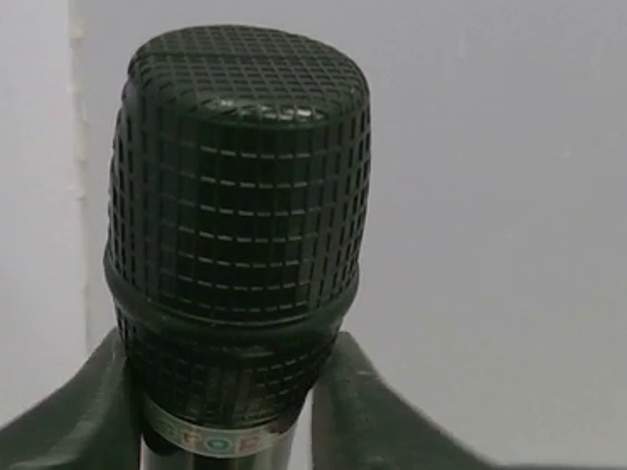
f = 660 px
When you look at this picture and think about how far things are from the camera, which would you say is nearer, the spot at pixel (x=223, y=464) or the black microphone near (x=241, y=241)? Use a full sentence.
The nearer to the camera, of the spot at pixel (x=223, y=464) and the black microphone near (x=241, y=241), is the black microphone near (x=241, y=241).

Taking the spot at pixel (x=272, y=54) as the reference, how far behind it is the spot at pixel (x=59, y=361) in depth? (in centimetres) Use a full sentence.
Seen from the camera, the spot at pixel (x=59, y=361) lies further off than the spot at pixel (x=272, y=54) by about 24.2 cm.

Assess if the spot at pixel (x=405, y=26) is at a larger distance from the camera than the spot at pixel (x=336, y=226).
Yes

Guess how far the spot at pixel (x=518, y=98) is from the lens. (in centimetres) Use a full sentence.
Judging by eye, the spot at pixel (x=518, y=98) is 25.3 cm from the camera.

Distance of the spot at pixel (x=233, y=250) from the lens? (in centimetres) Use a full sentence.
The distance between the lens and the spot at pixel (x=233, y=250) is 9.4 cm.

